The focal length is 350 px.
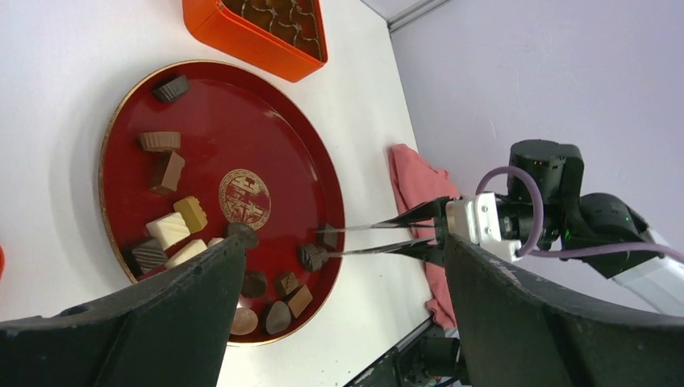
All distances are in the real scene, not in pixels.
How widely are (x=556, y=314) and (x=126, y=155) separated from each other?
1.056ft

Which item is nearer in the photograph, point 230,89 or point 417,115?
point 230,89

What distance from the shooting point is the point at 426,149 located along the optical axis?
3.017 feet

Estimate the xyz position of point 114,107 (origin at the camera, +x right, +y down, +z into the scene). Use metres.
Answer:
(-0.201, -0.075, 0.298)

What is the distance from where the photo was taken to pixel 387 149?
71.1cm

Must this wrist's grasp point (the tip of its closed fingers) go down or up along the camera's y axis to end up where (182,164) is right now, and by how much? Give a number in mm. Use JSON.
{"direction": "up", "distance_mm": 46}

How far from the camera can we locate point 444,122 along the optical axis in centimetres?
88.9

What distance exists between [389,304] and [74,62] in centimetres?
51.0

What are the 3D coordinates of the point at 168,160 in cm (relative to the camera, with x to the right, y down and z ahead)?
(-15.6, -2.9, 30.2)

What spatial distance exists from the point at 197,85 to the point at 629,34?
0.797 metres

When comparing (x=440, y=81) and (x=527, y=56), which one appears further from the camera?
(x=440, y=81)

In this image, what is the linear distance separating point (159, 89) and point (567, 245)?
0.438m

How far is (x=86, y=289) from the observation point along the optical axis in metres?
0.251

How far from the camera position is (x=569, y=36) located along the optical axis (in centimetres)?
73.0

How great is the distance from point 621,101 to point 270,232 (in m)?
0.729

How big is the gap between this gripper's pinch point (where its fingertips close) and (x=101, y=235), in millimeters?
222

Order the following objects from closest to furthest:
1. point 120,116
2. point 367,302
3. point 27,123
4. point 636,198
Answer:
point 27,123, point 120,116, point 367,302, point 636,198

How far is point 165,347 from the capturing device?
82mm

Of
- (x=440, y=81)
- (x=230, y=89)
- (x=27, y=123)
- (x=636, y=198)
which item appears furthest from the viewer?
(x=440, y=81)

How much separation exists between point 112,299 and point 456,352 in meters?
0.592

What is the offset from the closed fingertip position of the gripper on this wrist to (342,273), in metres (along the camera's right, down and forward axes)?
(-0.006, 0.094, 0.349)

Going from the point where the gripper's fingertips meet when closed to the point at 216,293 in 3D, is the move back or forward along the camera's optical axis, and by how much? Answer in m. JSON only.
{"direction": "back", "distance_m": 0.036}

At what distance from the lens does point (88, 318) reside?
64mm

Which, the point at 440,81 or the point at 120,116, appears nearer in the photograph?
the point at 120,116

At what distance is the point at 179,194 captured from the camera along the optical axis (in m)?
0.322

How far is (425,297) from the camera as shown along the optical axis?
69.0 cm

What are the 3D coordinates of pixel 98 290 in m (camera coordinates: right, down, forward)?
(-0.185, 0.071, 0.257)
